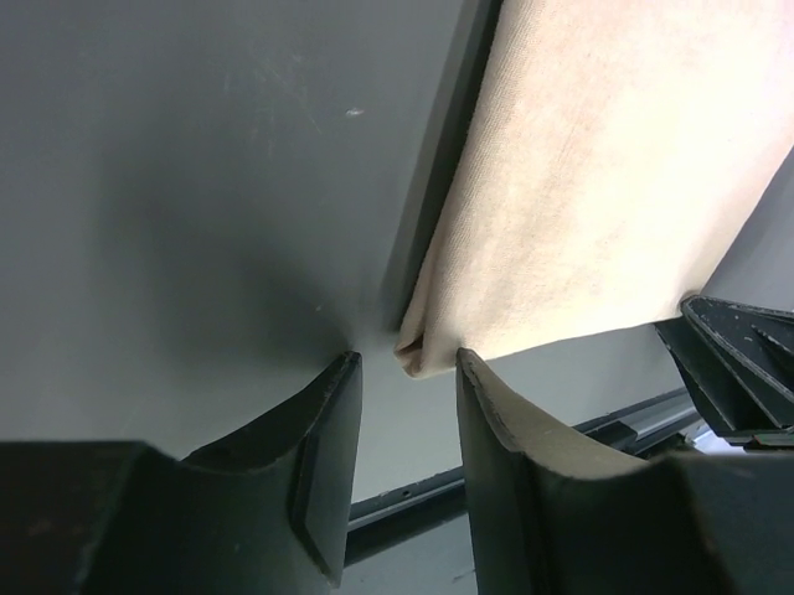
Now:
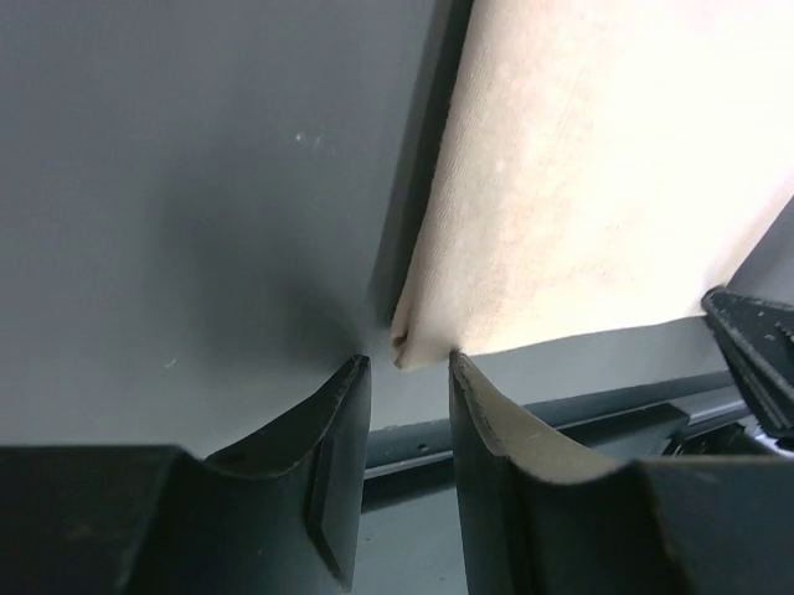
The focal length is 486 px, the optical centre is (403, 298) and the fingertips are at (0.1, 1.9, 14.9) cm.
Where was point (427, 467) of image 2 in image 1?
[413, 509]
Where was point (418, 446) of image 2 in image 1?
[403, 493]
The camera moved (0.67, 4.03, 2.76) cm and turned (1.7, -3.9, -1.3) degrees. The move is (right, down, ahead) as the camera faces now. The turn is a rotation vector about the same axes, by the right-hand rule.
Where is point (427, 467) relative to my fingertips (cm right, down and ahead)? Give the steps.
In image 1: (413, 509)
Lens distortion: small
Without the rotation = (413, 509) rotated by (-1.7, 3.9, 1.3) degrees = (442, 528)
Disparity in y = 528 - 467 = 61 px
Pixels from centre = 528 - 298 = 230 px
Depth = (focal length * move down - pixels from centre * move ahead) / disparity = (486 * 4.03 - 230 * 2.76) / 61 = (1958.58 - 634.8) / 61 = 1323.78 / 61 = 21.7 cm
Right of the camera = (x - centre x) * depth / focal length = (427 - 403) * 21.7 / 486 = 1.1 cm
Down from the camera = (y - centre y) * depth / focal length = (467 - 298) * 21.7 / 486 = 7.5 cm
Offset = (right, down, depth) - fingertips = (1.1, 7.5, 21.7) - (0.1, 1.9, 14.9) = (1.0, 5.6, 6.8) cm
If I closed now, would that point be between the fingertips? no
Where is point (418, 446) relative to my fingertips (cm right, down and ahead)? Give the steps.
In image 1: (403, 493)
Lens distortion: small
Without the rotation = (403, 493) rotated by (-1.7, 3.9, 1.3) degrees = (432, 511)
Disparity in y = 511 - 446 = 65 px
Pixels from centre = 511 - 298 = 213 px
Depth = (focal length * move down - pixels from centre * move ahead) / disparity = (486 * 4.03 - 213 * 2.76) / 65 = (1958.58 - 587.88) / 65 = 1370.7 / 65 = 21.1 cm
Right of the camera = (x - centre x) * depth / focal length = (418 - 403) * 21.1 / 486 = 0.7 cm
Down from the camera = (y - centre y) * depth / focal length = (446 - 298) * 21.1 / 486 = 6.4 cm
Offset = (right, down, depth) - fingertips = (0.7, 6.4, 21.1) - (0.1, 1.9, 14.9) = (0.6, 4.5, 6.2) cm
If I closed now, would that point be between the fingertips? no
